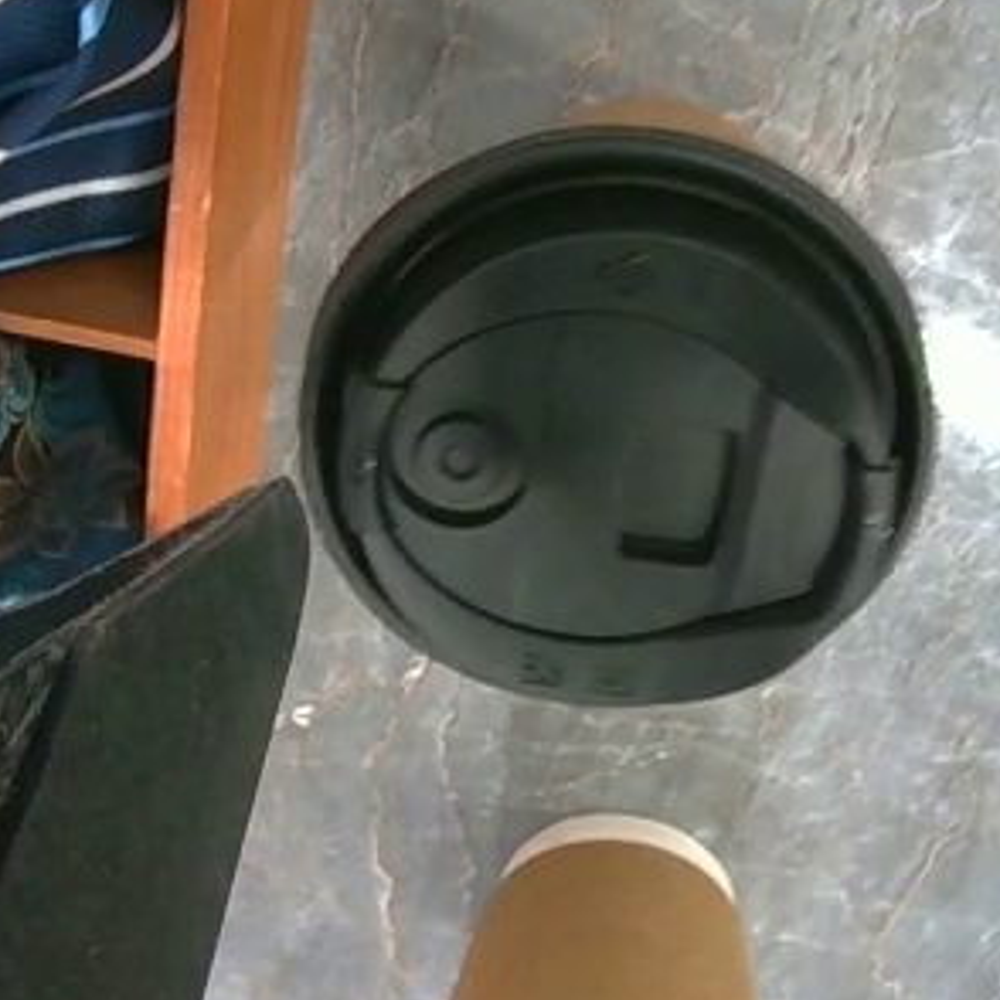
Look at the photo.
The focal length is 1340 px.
What's the grasp width for the black lid located at (620, 420) (millimetres)? Format: JSON
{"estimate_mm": 84}
